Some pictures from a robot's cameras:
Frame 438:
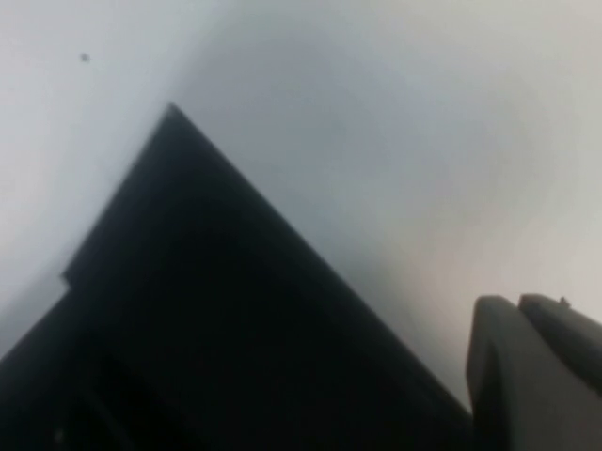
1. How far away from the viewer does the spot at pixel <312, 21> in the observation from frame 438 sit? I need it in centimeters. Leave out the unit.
23.4
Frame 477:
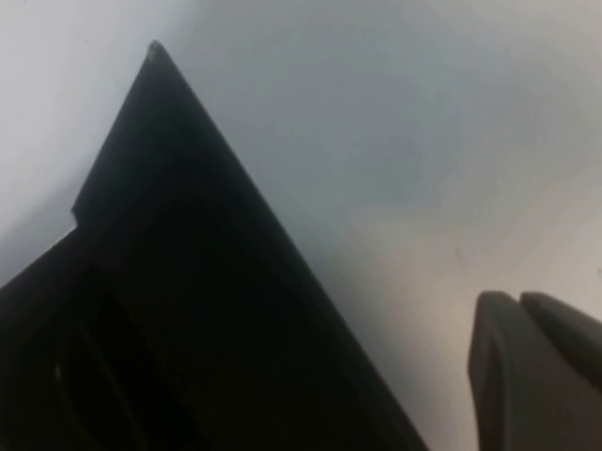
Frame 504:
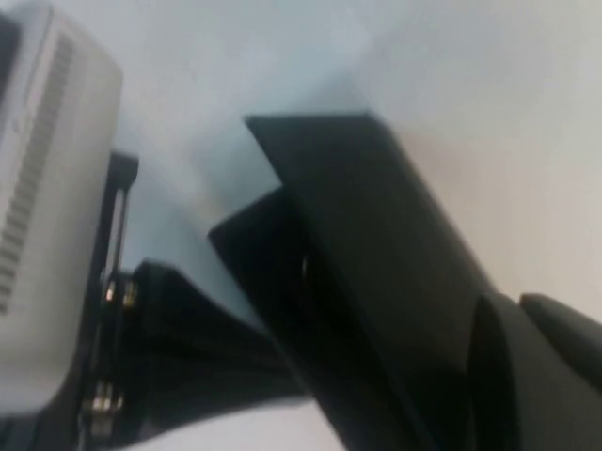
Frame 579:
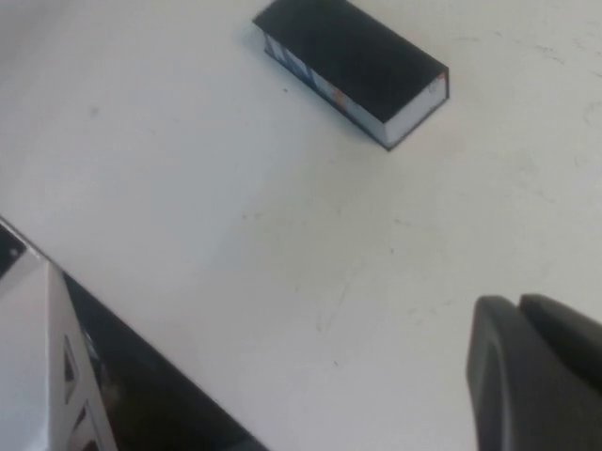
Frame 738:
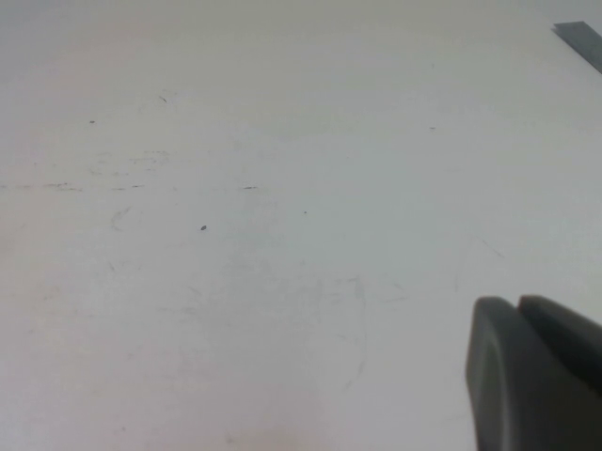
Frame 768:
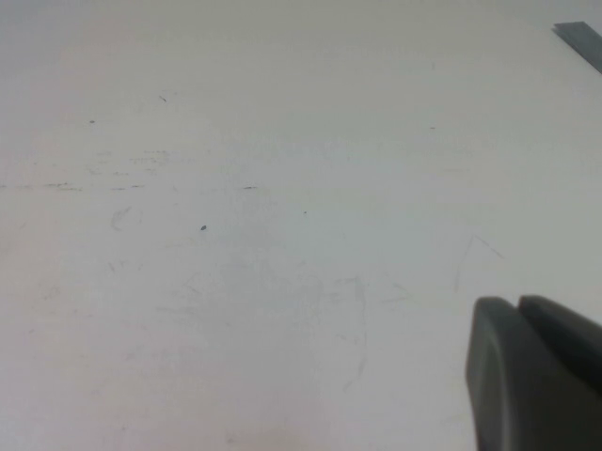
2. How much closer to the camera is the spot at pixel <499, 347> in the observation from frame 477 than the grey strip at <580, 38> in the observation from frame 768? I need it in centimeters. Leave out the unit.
48.5
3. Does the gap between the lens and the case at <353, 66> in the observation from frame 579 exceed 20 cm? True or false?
True.
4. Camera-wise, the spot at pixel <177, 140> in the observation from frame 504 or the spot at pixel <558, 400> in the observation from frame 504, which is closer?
spot at pixel <558, 400> in the observation from frame 504
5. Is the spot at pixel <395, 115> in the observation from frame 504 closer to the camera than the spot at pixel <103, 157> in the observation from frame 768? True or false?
True.
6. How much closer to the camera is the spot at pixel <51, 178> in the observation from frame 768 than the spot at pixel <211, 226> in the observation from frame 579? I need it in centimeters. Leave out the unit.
6.3
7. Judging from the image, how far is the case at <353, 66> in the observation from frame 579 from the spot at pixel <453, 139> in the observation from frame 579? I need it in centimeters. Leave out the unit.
10.2
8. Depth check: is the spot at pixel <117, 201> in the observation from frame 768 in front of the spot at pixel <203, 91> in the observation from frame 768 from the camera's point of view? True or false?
True.
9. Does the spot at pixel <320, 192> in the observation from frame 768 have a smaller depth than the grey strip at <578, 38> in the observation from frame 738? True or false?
True.
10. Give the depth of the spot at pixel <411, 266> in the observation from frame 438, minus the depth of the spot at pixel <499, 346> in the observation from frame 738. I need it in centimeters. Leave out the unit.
12.9
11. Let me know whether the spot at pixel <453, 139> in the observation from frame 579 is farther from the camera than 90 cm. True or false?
False.
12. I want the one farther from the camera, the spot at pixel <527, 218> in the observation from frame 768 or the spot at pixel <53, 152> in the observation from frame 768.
spot at pixel <53, 152> in the observation from frame 768
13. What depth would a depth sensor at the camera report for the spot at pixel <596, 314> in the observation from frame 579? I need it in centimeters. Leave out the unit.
37.4
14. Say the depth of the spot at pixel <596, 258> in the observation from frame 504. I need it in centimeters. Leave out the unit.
22.5
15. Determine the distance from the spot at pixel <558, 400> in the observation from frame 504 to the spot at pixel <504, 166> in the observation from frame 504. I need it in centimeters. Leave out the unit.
18.0
